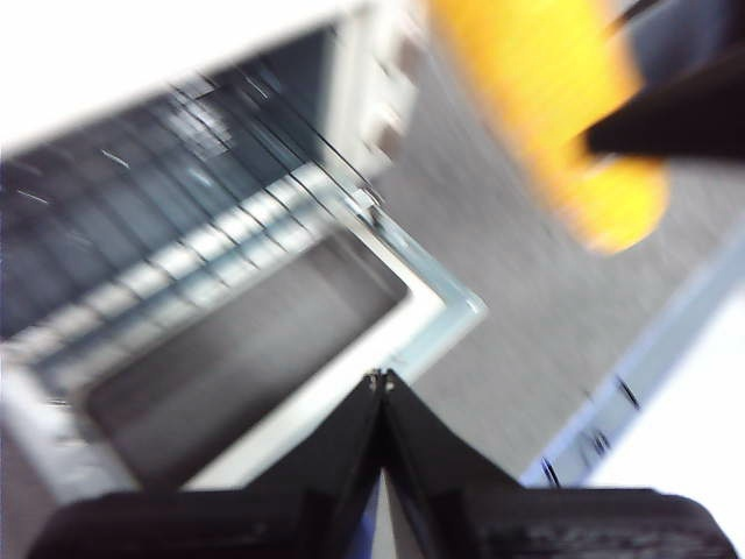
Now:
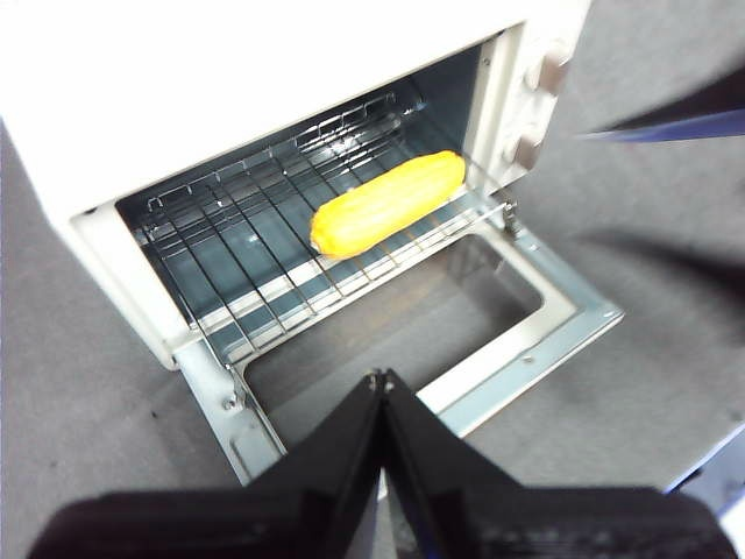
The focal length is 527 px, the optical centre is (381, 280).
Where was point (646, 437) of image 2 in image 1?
[511, 423]
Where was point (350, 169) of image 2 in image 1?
[201, 161]
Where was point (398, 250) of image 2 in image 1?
[259, 253]
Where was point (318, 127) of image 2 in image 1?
[158, 110]
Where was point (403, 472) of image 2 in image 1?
on the gripper
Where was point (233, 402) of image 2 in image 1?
[70, 437]
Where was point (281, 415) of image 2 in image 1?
[130, 443]
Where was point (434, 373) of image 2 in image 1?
[304, 374]
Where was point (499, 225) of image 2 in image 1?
[368, 220]
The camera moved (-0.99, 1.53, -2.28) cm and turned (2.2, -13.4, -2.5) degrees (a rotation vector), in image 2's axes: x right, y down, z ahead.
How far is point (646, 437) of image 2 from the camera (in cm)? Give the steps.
Same point in image 1: (511, 423)
Lens distortion: small
Without the rotation = (511, 423) rotated by (-2.2, 13.4, 2.5) degrees = (647, 468)
Shift in y = 468 − 437 = 31 px
Pixels from centre = 468 − 280 = 188 px
Depth = (focal length × move down − pixels from centre × move ahead) ÷ shift = (527 × 1.53 − 188 × (-2.28)) ÷ 31 = (806.31 − (-428.64)) ÷ 31 = 1234.95 ÷ 31 = 39.8 cm
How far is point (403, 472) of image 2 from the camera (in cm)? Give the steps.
Same point in image 1: it moves with the camera, so can't triangulate
Estimated depth ≈ 9.1 cm
